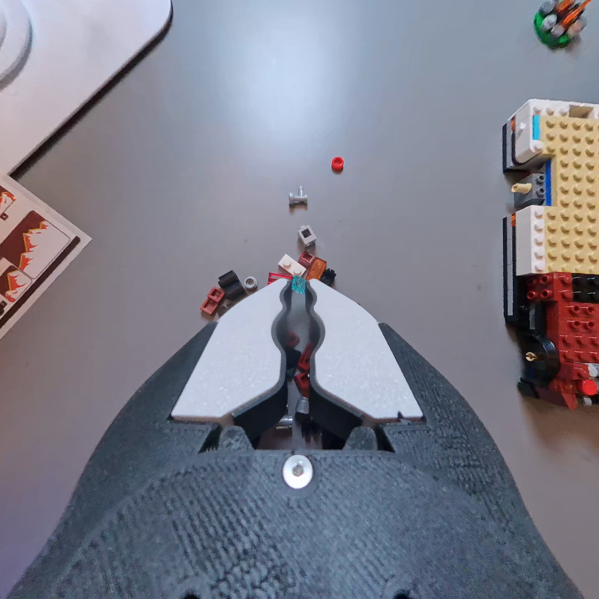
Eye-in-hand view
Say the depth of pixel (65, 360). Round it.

Around 15 centimeters.

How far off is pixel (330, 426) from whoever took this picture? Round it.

The depth is 7 centimeters.

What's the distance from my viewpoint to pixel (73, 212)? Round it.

Maybe 16 centimeters.

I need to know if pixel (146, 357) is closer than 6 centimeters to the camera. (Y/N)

N.

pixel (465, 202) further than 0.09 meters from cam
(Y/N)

Y.

